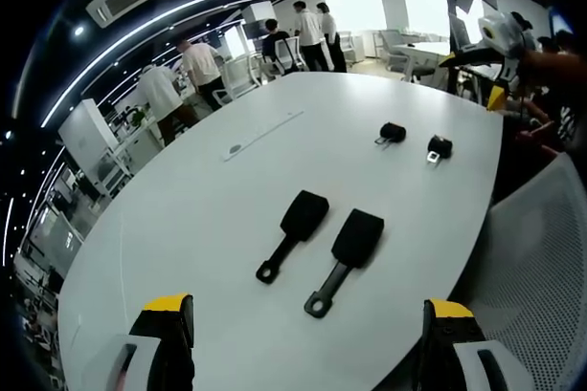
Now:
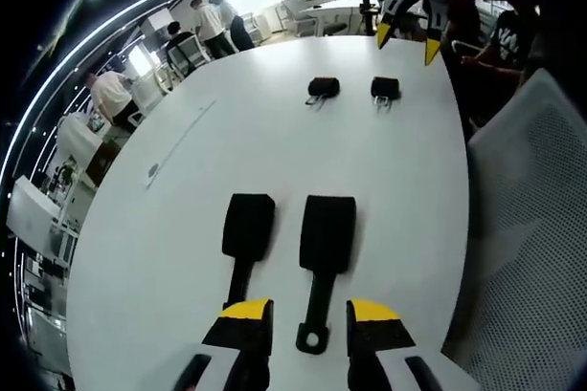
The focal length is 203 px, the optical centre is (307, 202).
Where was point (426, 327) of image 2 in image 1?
[400, 328]
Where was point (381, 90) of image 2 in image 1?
[436, 147]
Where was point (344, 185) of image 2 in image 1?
[382, 209]
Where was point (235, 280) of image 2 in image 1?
[279, 249]
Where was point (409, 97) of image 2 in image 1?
[457, 160]
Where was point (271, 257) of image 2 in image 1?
[312, 242]
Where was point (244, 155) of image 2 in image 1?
[317, 165]
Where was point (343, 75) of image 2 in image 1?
[413, 125]
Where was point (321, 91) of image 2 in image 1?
[390, 135]
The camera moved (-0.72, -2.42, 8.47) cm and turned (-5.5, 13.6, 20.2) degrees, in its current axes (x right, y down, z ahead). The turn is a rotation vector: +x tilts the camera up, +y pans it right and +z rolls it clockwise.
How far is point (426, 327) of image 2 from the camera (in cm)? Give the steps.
Match in image 1: (400, 328)
Lens distortion: too large to triangulate
Depth by eye ≈ 14.5 cm
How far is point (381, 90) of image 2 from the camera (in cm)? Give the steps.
Match in image 1: (436, 147)
Lens distortion: too large to triangulate
Depth by eye ≈ 28.9 cm
